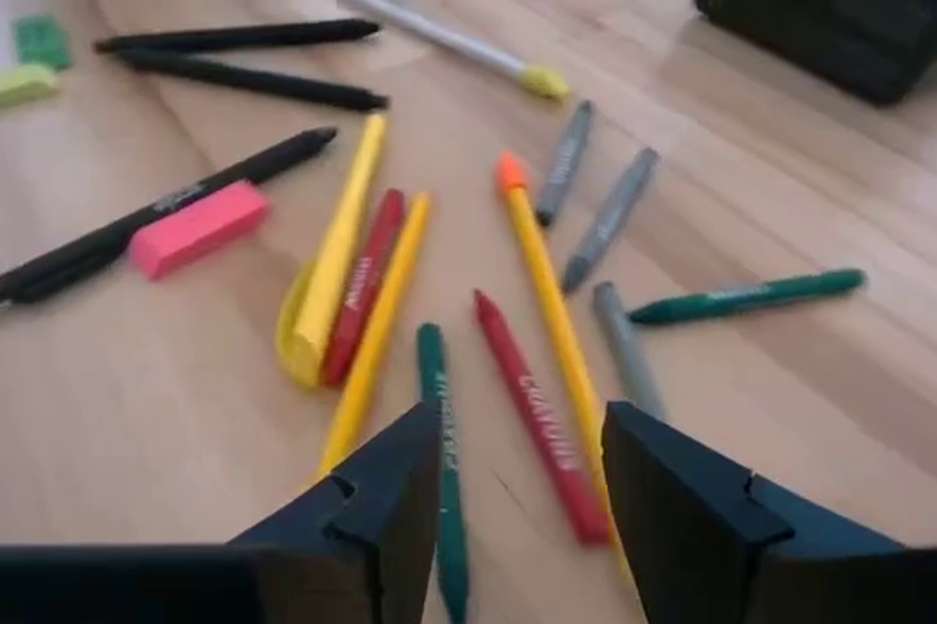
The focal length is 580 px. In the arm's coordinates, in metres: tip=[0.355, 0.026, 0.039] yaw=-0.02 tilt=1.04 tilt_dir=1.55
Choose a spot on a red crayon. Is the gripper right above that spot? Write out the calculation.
Red crayon: at (535, 428)
Where the gripper would land: (516, 529)
Gap right in the image ~ 0.006 m
Gap up in the image ~ 0.028 m
Image right, in the arm's axes = (cos(yaw), sin(yaw)) = (cos(-0.02), sin(-0.02)) = (1.000, -0.020)
Image up, in the arm's axes = (-sin(yaw), cos(yaw)) = (0.020, 1.000)
Move = gap right * image right + gap up * image up = 0.006 * (1.000, -0.020) + 0.028 * (0.020, 1.000) = (0.007, 0.028) m
Target = tip + move = (0.355, 0.026) + (0.007, 0.028) = (0.362, 0.054) m
Distance to move = sqrt(0.007**2 + 0.028**2) = 0.029 m
Lined up (within 0.02 m)? 0.029 >= 0.02, so no
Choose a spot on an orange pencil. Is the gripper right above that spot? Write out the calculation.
Orange pencil: at (547, 312)
Where the gripper would land: (516, 529)
Gap right in the image ~ 0.014 m
Gap up in the image ~ 0.070 m
Image right, in the arm's axes = (cos(yaw), sin(yaw)) = (cos(-0.02), sin(-0.02)) = (1.000, -0.020)
Image up, in the arm's axes = (-sin(yaw), cos(yaw)) = (0.020, 1.000)
Move = gap right * image right + gap up * image up = 0.014 * (1.000, -0.020) + 0.070 * (0.020, 1.000) = (0.015, 0.070) m
Target = tip + move = (0.355, 0.026) + (0.015, 0.070) = (0.370, 0.096) m
Distance to move = sqrt(0.015**2 + 0.070**2) = 0.072 m
Lined up (within 0.02 m)? 0.072 >= 0.02, so no
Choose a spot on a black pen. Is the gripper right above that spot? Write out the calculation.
Black pen: at (150, 218)
Where the gripper would land: (516, 529)
Gap right in the image ~ -0.130 m
Gap up in the image ~ 0.109 m
Image right, in the arm's axes = (cos(yaw), sin(yaw)) = (cos(-0.02), sin(-0.02)) = (1.000, -0.020)
Image up, in the arm's axes = (-sin(yaw), cos(yaw)) = (0.020, 1.000)
Move = gap right * image right + gap up * image up = -0.130 * (1.000, -0.020) + 0.109 * (0.020, 1.000) = (-0.128, 0.112) m
Target = tip + move = (0.355, 0.026) + (-0.128, 0.112) = (0.227, 0.138) m
Distance to move = sqrt((-0.128)**2 + 0.112**2) = 0.170 m
Lined up (within 0.02 m)? 0.170 >= 0.02, so no
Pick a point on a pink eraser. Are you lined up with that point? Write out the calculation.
Pink eraser: at (198, 227)
Where the gripper would land: (516, 529)
Gap right in the image ~ -0.111 m
Gap up in the image ~ 0.105 m
Image right, in the arm's axes = (cos(yaw), sin(yaw)) = (cos(-0.02), sin(-0.02)) = (1.000, -0.020)
Image up, in the arm's axes = (-sin(yaw), cos(yaw)) = (0.020, 1.000)
Move = gap right * image right + gap up * image up = -0.111 * (1.000, -0.020) + 0.105 * (0.020, 1.000) = (-0.109, 0.107) m
Target = tip + move = (0.355, 0.026) + (-0.109, 0.107) = (0.246, 0.133) m
Distance to move = sqrt((-0.109)**2 + 0.107**2) = 0.153 m
Lined up (within 0.02 m)? 0.153 >= 0.02, so no
